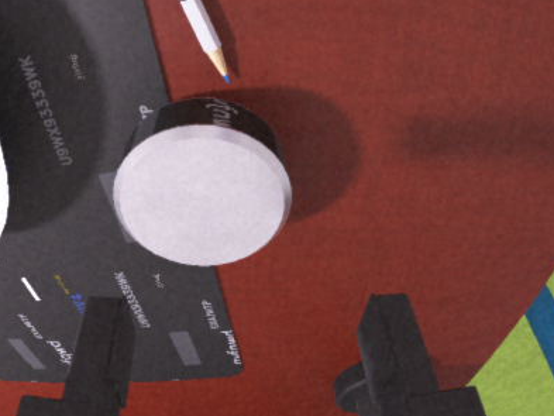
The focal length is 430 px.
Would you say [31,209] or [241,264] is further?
[241,264]

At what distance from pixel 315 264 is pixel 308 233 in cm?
3.0

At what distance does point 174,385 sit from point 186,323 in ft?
0.37

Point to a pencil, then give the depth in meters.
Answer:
[191,2], 0.164 meters

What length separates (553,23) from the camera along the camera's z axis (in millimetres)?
190

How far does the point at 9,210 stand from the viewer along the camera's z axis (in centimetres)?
22.9

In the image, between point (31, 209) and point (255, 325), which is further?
point (255, 325)

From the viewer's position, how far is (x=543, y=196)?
0.27 metres

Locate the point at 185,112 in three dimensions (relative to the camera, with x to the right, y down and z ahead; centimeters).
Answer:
(-4.0, -4.2, 18.4)

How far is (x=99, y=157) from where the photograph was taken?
214 mm

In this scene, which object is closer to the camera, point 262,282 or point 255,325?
point 262,282

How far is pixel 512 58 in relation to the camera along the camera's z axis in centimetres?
20.3

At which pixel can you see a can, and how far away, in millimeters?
[203, 182], 189 millimeters

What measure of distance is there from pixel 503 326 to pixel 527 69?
0.27 m

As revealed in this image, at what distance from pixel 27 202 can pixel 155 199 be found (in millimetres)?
98

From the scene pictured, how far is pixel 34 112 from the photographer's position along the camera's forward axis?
7.52 inches

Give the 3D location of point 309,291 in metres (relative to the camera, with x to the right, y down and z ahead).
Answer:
(0.024, 0.059, 0.304)

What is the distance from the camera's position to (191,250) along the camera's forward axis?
215mm

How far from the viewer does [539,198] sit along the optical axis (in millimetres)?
272
